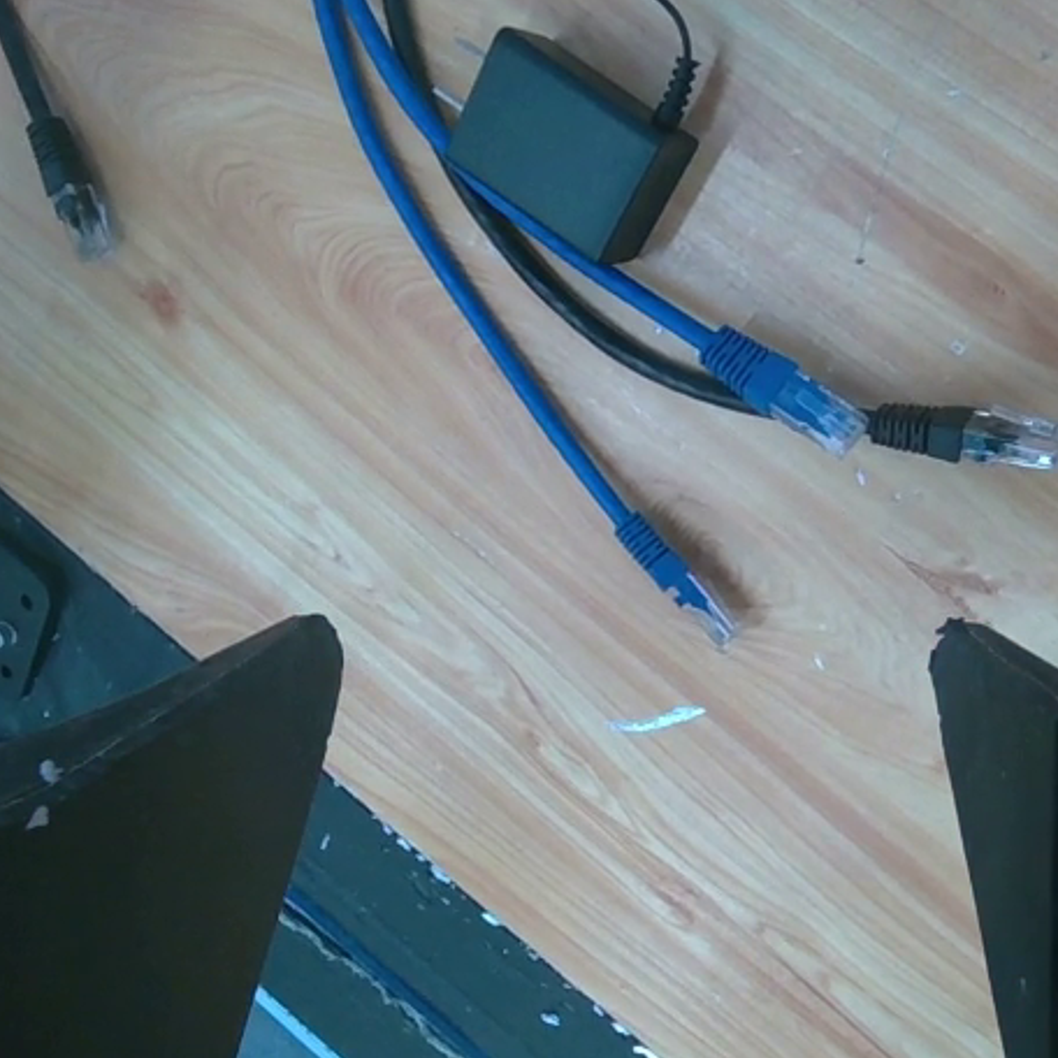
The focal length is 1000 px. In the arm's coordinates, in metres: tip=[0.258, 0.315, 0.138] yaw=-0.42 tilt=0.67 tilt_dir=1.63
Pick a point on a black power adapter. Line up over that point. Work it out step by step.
Black power adapter: pixel (560, 140)
Spot straight below the gripper: (808, 463)
Offset right in the image: about -0.054 m
Offset up in the image: about 0.079 m
Image right, in the arm's axes = (cos(yaw), sin(yaw)) = (cos(-0.42), sin(-0.42)) = (0.913, -0.408)
Image up, in the arm's axes = (-sin(yaw), cos(yaw)) = (0.408, 0.913)
Move = offset right * image right + offset up * image up = -0.054 * (0.913, -0.408) + 0.079 * (0.408, 0.913) = (-0.017, 0.094) m
Goal = tip + move = (0.258, 0.315) + (-0.017, 0.094) = (0.241, 0.409) m
Distance to move = sqrt((-0.017)^2 + 0.094^2) = 0.096 m
Lined up before moving (within 0.02 m)? 0.096 >= 0.02, so no
